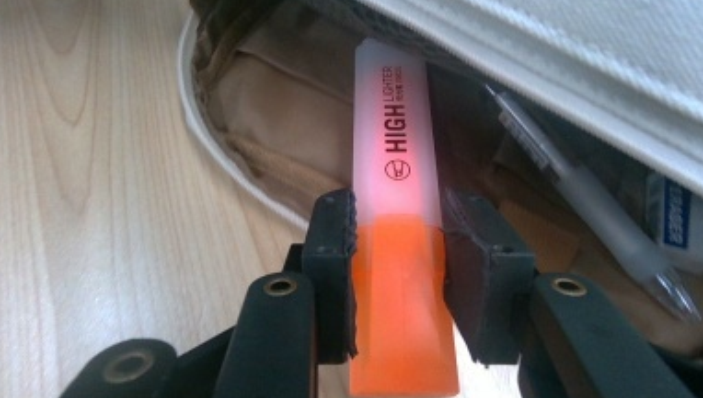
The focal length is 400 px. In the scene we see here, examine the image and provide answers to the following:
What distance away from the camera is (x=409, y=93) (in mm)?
101

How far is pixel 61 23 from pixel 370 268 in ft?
0.647

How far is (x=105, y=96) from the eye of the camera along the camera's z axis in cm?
16.8

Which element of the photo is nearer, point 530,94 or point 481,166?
point 530,94

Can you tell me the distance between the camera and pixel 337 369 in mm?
122

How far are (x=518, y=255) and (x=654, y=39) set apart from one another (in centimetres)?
4.6

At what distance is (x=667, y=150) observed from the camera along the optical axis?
0.246 feet

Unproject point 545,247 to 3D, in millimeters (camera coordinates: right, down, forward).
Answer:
(60, 15, 121)

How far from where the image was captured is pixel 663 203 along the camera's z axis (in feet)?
0.406

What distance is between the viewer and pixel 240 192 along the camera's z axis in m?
0.148

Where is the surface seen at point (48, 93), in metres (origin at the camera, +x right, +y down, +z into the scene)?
(-0.126, -0.044, 0.170)

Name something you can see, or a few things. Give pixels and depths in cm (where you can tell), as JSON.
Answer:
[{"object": "white eraser", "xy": [689, 222], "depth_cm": 12.0}, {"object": "clear frosted pen", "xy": [599, 222]}]

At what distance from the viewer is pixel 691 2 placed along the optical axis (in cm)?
6.6

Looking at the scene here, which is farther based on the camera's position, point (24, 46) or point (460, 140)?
point (24, 46)

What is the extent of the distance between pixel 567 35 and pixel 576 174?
0.221 ft

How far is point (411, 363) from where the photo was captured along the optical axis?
0.074m

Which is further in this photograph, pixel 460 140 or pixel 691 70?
pixel 460 140

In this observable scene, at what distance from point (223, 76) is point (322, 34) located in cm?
4.3
